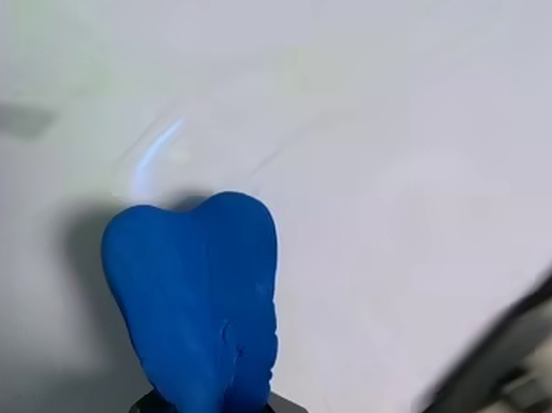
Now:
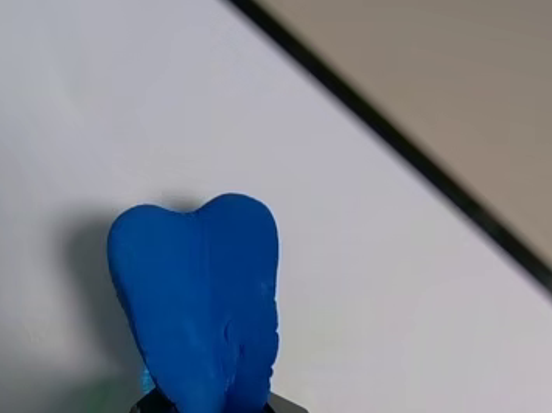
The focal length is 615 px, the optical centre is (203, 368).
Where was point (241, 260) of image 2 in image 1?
moved
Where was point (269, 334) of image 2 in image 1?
on the gripper
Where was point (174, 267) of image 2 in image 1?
moved
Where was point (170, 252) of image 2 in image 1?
moved
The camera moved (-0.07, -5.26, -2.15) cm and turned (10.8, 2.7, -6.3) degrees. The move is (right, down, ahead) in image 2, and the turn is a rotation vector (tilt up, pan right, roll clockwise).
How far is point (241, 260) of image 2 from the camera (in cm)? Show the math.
Same point in image 1: it moved, so can't triangulate
Estimated depth ≈ 12.0 cm
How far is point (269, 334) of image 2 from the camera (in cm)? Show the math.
Same point in image 1: it moves with the camera, so can't triangulate
Estimated depth ≈ 12.0 cm
